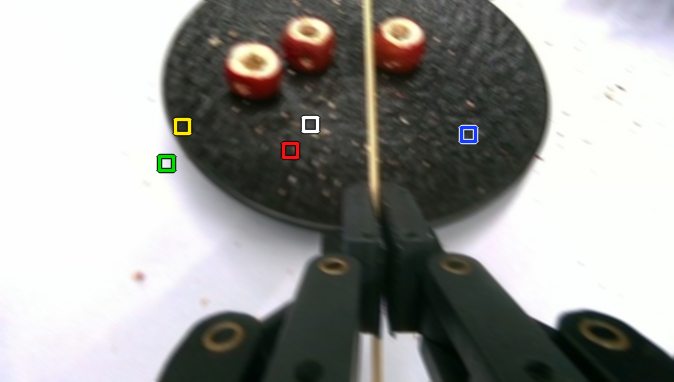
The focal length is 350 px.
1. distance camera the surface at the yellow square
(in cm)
16.4
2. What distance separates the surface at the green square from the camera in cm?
18.0
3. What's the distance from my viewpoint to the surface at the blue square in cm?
18.3
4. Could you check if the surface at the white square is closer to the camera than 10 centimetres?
nope
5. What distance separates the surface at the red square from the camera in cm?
17.2
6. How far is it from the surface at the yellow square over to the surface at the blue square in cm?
14.5
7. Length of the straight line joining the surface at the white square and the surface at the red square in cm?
2.1
